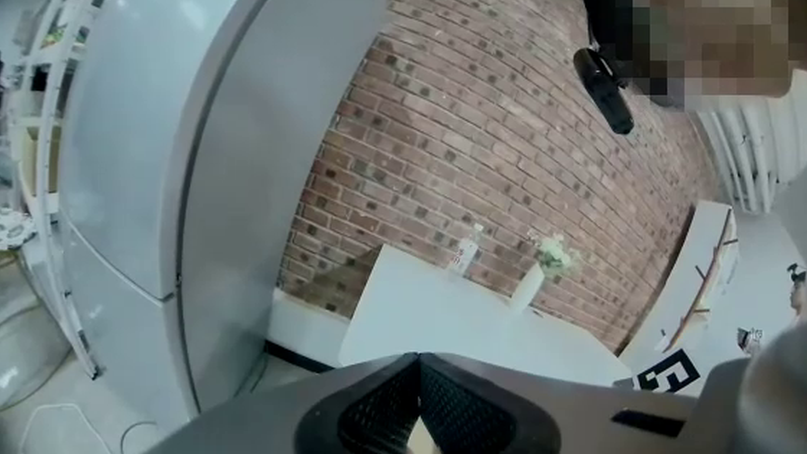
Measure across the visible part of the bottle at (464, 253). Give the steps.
True size ≈ 18.9 cm
Endpoints: (454, 273), (480, 225)
Size in pixels = √((480 − 454)² + (273 − 225)²) = 55 px
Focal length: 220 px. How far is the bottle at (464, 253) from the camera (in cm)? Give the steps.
Depth = focal length × true size / size in pixels = 220 × 18.9 / 55 = 75.6 cm
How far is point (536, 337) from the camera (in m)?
0.639
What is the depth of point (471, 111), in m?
0.710
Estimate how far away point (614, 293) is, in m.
1.007
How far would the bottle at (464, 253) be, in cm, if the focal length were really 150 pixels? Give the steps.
Depth = focal length × true size / size in pixels = 150 × 18.9 / 55 = 51.5 cm
